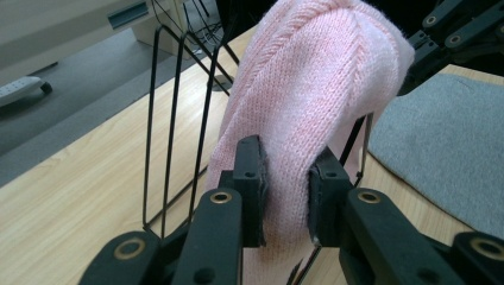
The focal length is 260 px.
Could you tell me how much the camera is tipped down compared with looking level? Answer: 48 deg
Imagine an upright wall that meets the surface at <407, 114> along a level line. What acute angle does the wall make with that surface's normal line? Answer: 1 deg
